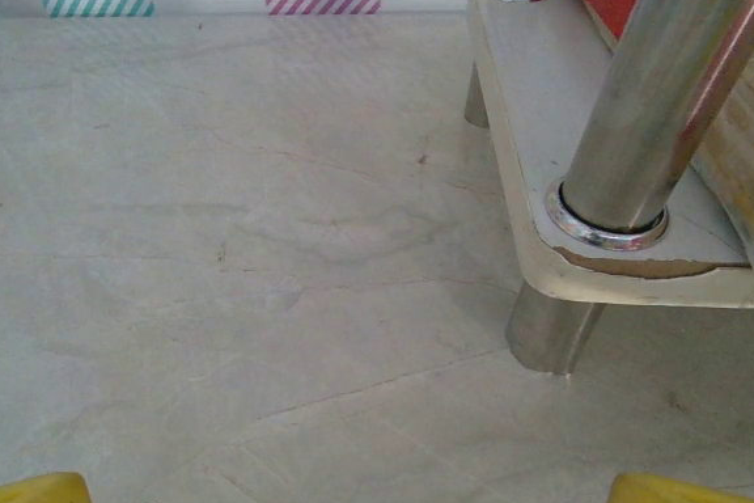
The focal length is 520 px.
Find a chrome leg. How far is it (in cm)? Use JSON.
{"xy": [631, 123], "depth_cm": 11.0}
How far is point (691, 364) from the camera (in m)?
0.180
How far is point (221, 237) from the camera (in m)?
0.227
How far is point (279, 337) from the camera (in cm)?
19.2
